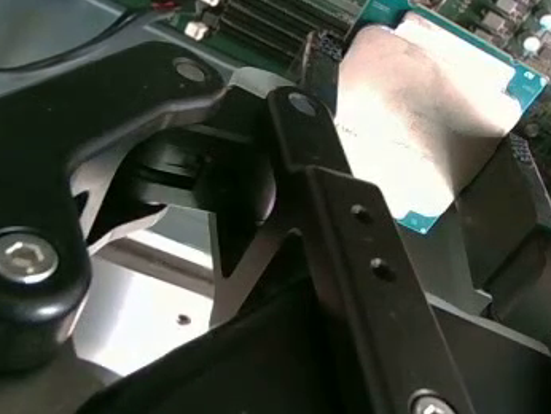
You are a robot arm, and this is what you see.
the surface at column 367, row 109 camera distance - 0.141 metres
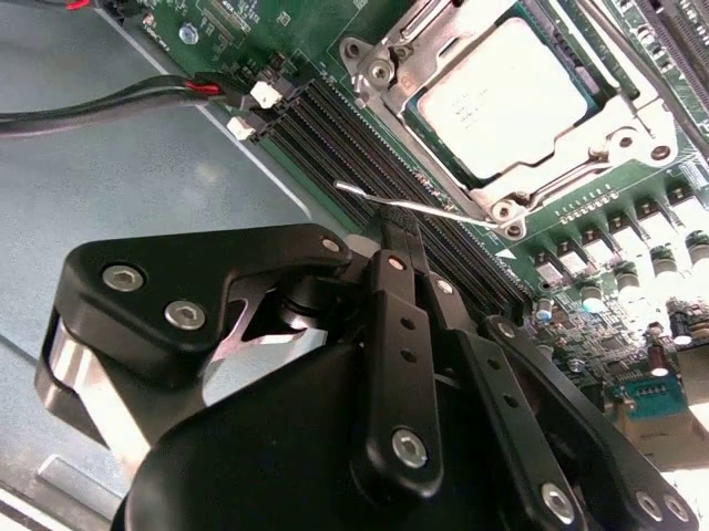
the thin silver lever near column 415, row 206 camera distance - 0.183 metres
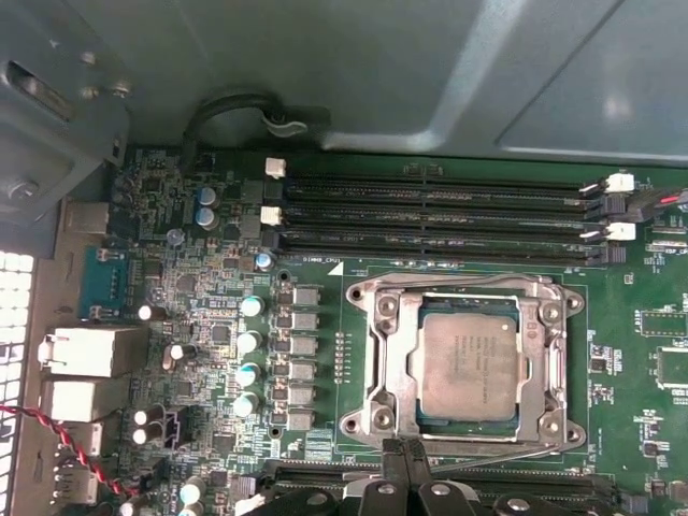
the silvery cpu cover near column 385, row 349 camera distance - 0.177 metres
